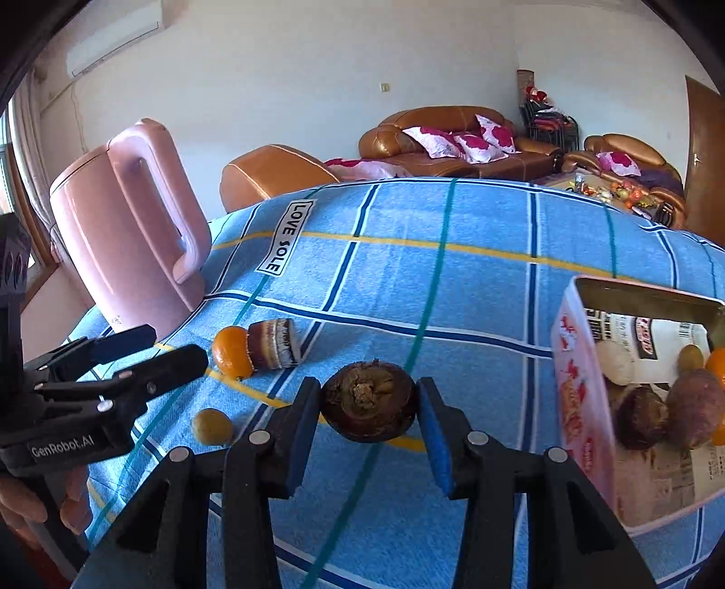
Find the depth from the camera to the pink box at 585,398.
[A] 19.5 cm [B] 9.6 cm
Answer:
[B]
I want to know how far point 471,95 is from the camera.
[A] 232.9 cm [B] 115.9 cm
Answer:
[A]
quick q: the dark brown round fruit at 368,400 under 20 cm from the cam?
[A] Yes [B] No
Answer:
[A]
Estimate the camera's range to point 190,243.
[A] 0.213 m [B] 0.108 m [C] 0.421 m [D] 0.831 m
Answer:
[A]
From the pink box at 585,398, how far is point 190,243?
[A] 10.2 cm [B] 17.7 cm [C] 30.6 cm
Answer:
[C]
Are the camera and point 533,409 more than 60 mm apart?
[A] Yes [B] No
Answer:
[A]
